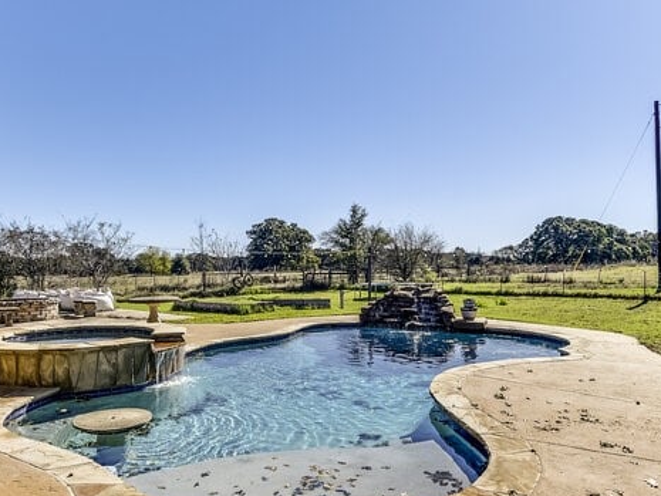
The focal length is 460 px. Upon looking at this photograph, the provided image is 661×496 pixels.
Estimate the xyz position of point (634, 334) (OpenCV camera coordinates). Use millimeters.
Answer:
(6539, 1914, 10727)

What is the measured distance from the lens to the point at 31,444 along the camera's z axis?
3693mm

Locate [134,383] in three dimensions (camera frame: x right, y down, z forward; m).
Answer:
(-2.93, 2.02, 6.54)

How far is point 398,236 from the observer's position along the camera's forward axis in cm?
3353

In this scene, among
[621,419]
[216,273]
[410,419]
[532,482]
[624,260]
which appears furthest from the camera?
[624,260]

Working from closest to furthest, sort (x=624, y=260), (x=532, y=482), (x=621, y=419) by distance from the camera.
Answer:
(x=532, y=482), (x=621, y=419), (x=624, y=260)

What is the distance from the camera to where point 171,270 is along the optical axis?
38340 mm

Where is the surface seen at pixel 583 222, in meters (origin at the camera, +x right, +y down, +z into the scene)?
(33.46, -3.24, 66.05)

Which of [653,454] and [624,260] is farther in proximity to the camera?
[624,260]

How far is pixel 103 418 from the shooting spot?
16.4 feet

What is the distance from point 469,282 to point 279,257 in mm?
18401

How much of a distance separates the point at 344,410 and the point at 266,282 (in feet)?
75.4

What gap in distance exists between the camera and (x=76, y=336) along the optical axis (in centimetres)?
1012

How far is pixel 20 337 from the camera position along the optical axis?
9.13 meters

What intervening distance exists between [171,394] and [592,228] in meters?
67.5

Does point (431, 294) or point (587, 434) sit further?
point (431, 294)

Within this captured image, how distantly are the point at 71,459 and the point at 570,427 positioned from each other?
4.50m

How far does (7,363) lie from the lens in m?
5.64

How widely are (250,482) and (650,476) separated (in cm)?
302

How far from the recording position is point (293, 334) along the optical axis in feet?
37.5

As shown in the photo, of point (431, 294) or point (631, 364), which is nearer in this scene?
point (631, 364)

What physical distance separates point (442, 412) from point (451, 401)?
36cm

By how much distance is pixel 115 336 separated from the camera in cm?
1001
